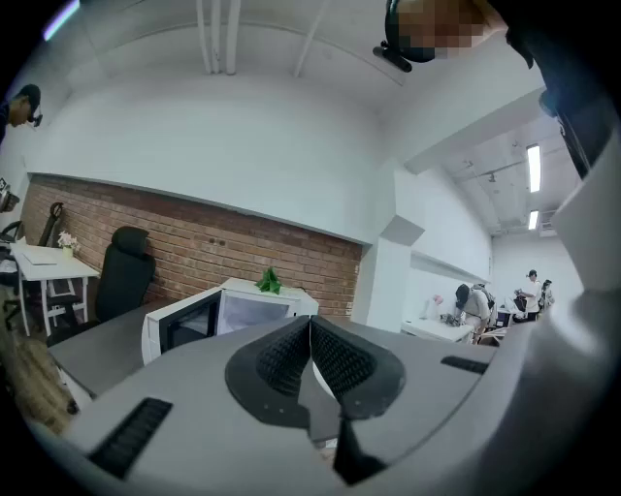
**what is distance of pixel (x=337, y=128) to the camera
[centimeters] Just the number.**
111.8

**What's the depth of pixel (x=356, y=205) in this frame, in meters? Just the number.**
1.083

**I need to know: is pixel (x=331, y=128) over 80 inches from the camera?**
no

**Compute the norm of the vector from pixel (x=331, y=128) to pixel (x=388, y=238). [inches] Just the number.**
43.0

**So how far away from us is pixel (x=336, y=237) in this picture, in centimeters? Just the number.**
114.9

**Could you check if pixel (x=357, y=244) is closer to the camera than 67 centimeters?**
no

